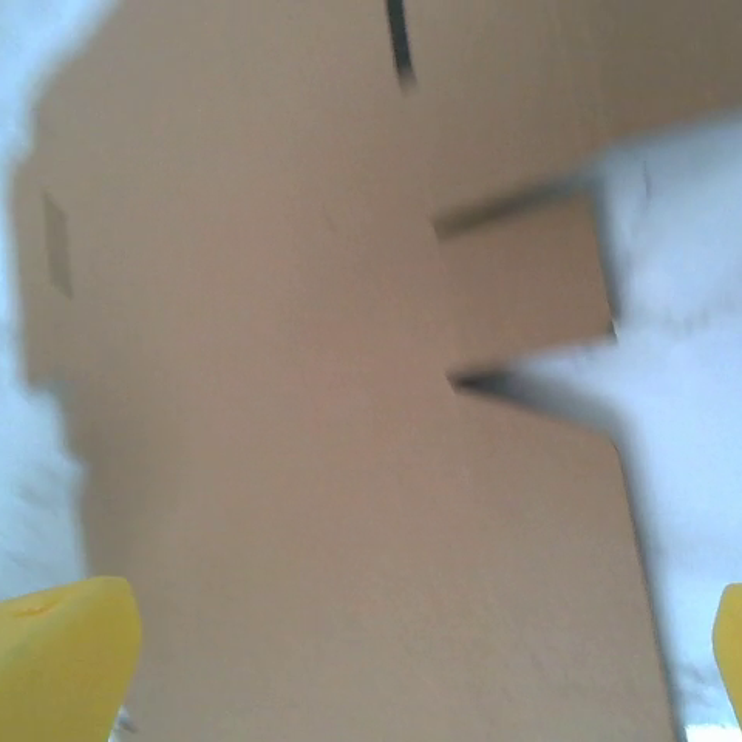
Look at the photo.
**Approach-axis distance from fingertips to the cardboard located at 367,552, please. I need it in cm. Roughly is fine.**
The approach-axis offset between the TCP and the cardboard located at 367,552 is 12 cm.

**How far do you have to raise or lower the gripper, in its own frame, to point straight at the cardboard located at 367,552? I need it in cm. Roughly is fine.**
For the arm to point straight at the cardboard located at 367,552, its up/down shift in the gripper's own frame is 9 cm down.

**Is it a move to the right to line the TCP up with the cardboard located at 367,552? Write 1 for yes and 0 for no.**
0

